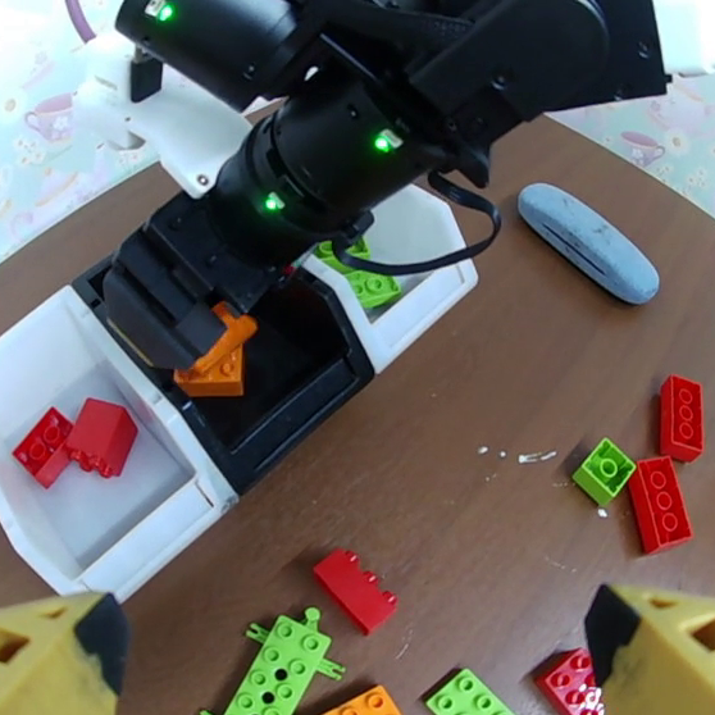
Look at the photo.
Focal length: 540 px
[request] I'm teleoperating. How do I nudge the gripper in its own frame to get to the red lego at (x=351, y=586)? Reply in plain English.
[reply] The hand-frame displacement from the fingertips to the red lego at (x=351, y=586) is 0.1 in to the right, 5.7 in down and 5.3 in forward.
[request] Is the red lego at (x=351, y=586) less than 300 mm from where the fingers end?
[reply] yep
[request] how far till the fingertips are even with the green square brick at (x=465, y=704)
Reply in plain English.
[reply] Looking down the gripper's axis, the fingertips are behind the green square brick at (x=465, y=704) by 3.2 in.
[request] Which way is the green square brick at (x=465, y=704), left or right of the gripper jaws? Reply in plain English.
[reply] Relative to the end effector, the green square brick at (x=465, y=704) falls on the right.
